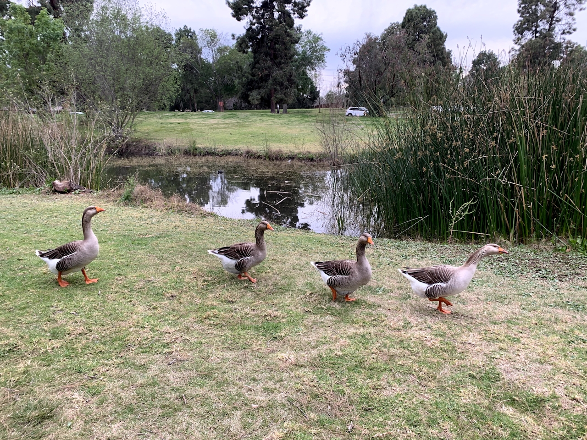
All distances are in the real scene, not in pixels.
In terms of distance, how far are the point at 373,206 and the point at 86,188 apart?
29.6 ft

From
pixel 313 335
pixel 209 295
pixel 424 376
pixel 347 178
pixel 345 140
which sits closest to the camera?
pixel 424 376

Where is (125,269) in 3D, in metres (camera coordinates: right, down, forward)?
(-2.34, 0.69, 5.18)

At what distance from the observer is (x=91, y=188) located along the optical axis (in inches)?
475

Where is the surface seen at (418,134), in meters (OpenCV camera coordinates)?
(2.52, -1.73, 7.50)

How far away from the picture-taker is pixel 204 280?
4.95 m

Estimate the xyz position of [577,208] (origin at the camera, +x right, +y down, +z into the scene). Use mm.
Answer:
(4533, -187, 5926)

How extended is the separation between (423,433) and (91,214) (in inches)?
169

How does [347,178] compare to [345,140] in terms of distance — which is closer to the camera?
[347,178]

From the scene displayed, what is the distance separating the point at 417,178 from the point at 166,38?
82.2ft

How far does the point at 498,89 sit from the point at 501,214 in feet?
7.30

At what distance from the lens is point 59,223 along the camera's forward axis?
746 centimetres

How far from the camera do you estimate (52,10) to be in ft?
119

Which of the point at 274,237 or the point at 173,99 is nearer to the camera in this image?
the point at 274,237

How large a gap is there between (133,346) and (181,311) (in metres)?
0.74

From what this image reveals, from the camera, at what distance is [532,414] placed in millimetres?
2627

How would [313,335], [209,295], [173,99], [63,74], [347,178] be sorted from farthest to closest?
[173,99] > [63,74] > [347,178] > [209,295] > [313,335]

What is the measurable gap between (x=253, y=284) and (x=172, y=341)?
59.6 inches

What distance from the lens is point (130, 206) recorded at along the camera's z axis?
9.93m

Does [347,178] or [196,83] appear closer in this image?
[347,178]

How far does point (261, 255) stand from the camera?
4.72 m

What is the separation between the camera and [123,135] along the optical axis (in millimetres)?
20531

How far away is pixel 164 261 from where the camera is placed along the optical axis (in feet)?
18.3
